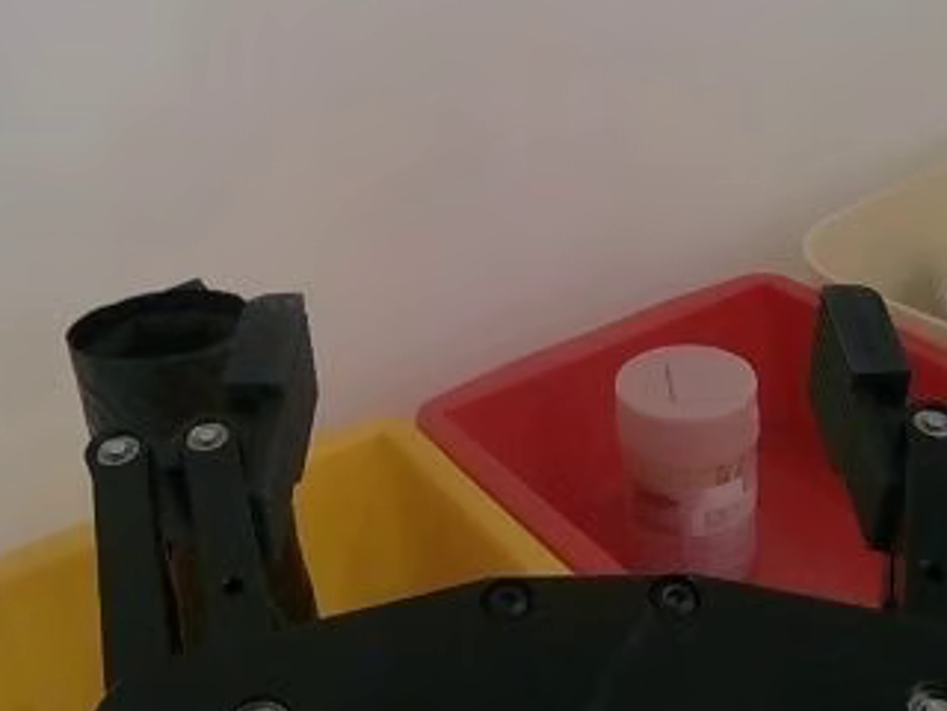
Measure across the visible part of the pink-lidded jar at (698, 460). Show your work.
Physical size ≈ 4.7 cm
Edge pixels: (625, 460), (756, 460)
Size in the image = 756 - 625 = 131 px
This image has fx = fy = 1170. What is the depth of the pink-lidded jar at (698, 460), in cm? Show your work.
Depth = focal length * physical size / size in the image = 1170 * 4.7 / 131 = 42.0 cm
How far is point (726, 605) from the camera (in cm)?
11.7
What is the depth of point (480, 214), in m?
0.480
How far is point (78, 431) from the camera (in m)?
0.415
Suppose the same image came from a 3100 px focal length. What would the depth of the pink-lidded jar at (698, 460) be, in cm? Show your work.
Depth = focal length * physical size / size in the image = 3100 * 4.7 / 131 = 111.2 cm
